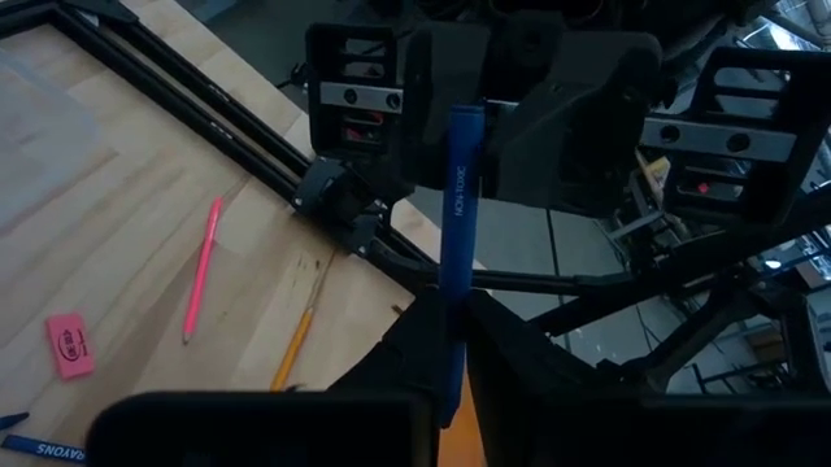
Which lies at the greater depth: the pink eraser or the blue pen near (465, 136)?
a: the blue pen b: the pink eraser
b
